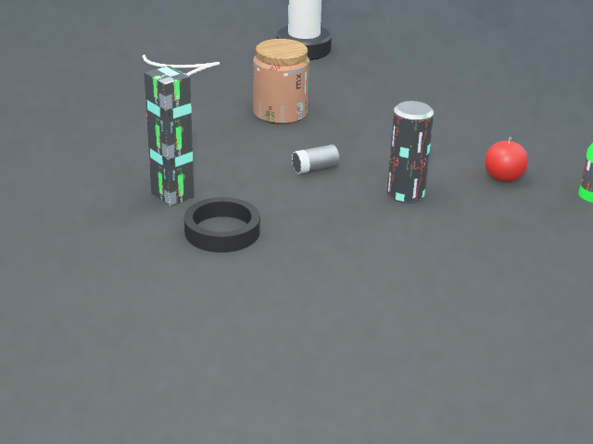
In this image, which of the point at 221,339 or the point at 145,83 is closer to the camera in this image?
the point at 221,339

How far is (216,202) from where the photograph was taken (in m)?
1.280

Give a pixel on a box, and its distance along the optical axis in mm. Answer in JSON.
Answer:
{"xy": [170, 134], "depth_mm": 1257}

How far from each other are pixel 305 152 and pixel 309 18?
1.464ft

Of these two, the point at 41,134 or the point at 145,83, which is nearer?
the point at 145,83

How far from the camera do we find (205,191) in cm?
135.1

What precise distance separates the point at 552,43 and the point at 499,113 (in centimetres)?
36.5

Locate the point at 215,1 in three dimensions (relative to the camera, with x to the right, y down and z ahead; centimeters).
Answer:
(-17.0, -46.4, 203.0)

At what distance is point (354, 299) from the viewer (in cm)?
114.3

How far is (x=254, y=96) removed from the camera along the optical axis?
1540 mm

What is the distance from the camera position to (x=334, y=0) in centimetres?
205.6

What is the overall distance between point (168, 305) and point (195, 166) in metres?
0.338

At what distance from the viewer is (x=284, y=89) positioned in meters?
1.500

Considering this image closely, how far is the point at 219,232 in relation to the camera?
1.215 m

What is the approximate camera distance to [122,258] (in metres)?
1.203

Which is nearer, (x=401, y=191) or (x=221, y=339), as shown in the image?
(x=221, y=339)

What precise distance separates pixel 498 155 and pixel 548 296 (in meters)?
0.278

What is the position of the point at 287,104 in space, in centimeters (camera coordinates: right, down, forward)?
(-1.4, -18.4, 151.5)
